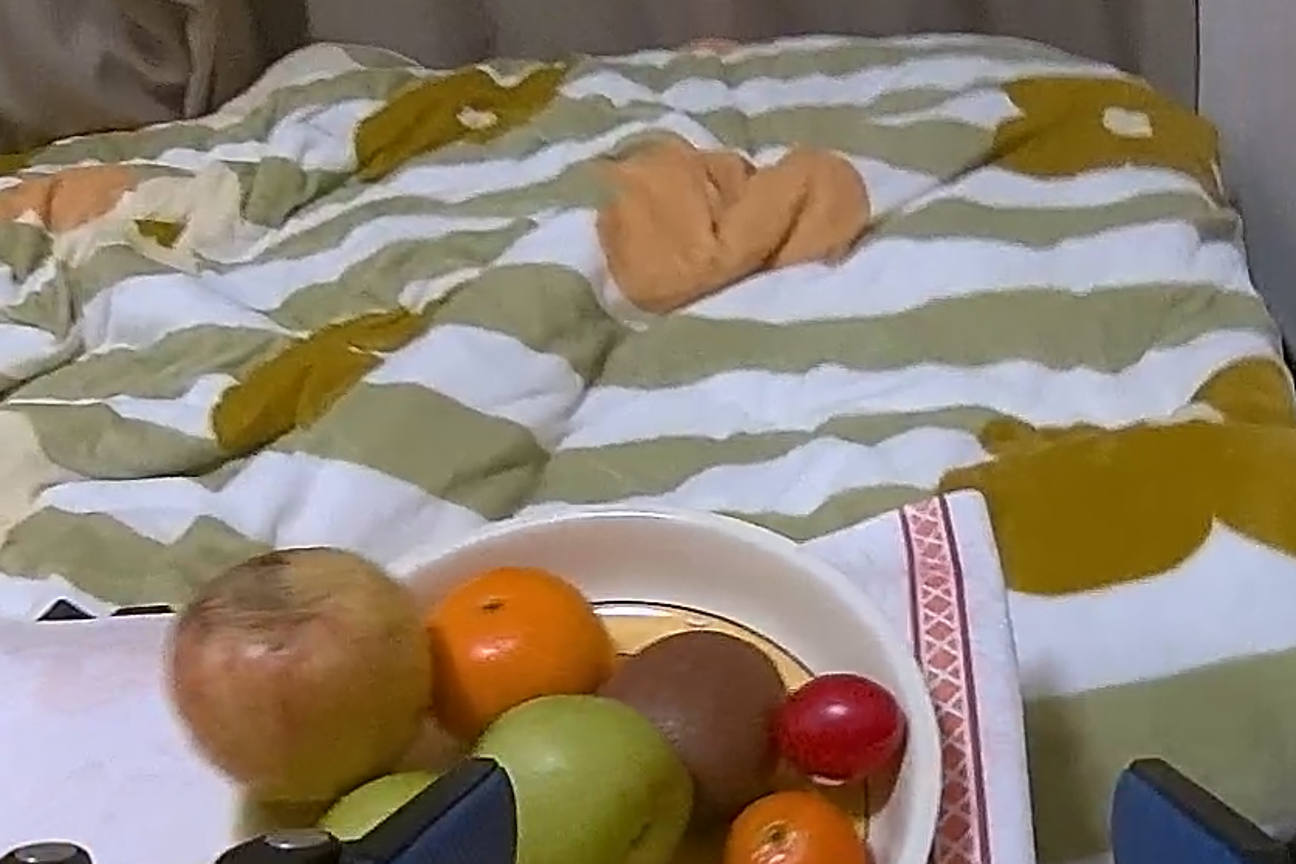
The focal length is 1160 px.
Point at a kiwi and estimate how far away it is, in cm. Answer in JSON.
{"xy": [714, 697], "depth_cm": 30.1}
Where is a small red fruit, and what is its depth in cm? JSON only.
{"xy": [838, 728], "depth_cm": 29.4}
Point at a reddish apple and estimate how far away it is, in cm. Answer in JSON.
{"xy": [304, 674], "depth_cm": 26.1}
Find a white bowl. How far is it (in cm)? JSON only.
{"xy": [900, 666], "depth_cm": 31.7}
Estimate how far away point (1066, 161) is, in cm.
95.8
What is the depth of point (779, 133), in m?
1.06
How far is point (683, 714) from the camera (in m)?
0.30
